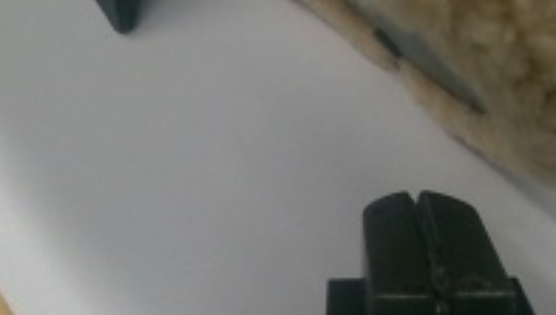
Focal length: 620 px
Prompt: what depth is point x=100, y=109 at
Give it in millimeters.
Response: Depth: 182 millimeters.

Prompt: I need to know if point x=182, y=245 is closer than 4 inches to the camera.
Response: no

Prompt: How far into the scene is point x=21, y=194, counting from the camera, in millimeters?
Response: About 175 millimeters from the camera.

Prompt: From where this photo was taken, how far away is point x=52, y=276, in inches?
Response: Its depth is about 6.4 inches.

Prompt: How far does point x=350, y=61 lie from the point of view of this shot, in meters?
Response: I'd estimate 0.172 meters.

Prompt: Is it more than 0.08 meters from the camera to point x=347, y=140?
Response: yes

